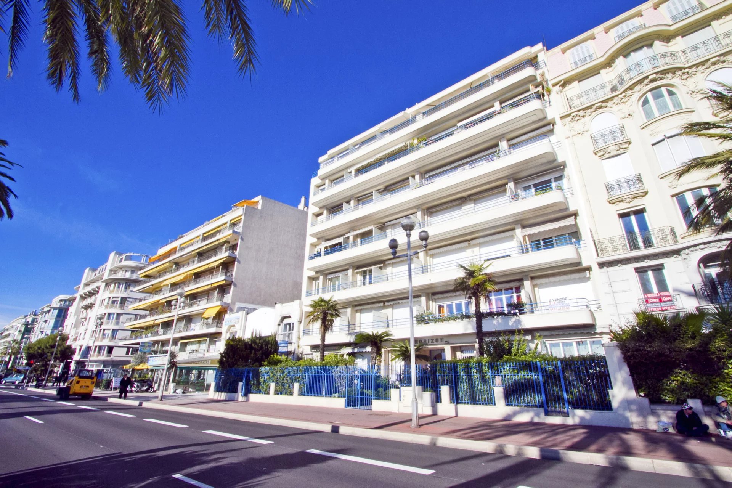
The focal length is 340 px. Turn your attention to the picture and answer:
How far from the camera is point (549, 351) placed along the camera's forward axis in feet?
57.8

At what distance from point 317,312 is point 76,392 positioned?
18.1m

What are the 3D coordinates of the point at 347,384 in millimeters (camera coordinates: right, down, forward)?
(-882, 6581, 15789)

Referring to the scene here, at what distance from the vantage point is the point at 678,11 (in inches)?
766

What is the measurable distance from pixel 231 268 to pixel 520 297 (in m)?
29.9

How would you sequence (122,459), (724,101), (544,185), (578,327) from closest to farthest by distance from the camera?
(122,459), (724,101), (578,327), (544,185)

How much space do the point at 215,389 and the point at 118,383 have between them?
22490 millimetres

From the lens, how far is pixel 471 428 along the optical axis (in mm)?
9500

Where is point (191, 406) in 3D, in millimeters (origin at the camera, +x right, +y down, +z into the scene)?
(-8615, 8014, 16656)

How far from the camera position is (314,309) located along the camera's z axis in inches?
906

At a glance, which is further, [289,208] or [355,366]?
[289,208]

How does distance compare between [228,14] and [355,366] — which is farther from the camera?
[355,366]

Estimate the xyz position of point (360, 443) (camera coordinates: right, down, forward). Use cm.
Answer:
(-13, 478, 809)

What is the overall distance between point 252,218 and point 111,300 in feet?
121

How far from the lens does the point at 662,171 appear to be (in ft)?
56.4

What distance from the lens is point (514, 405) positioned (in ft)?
37.3

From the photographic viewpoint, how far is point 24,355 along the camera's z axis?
210 ft

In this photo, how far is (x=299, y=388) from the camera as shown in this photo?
18.0m

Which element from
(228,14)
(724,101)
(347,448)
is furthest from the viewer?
(724,101)

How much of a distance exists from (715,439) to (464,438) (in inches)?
217

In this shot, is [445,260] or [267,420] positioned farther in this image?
[445,260]

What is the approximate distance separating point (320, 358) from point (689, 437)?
17.6 meters

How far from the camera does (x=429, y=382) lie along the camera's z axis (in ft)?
45.0
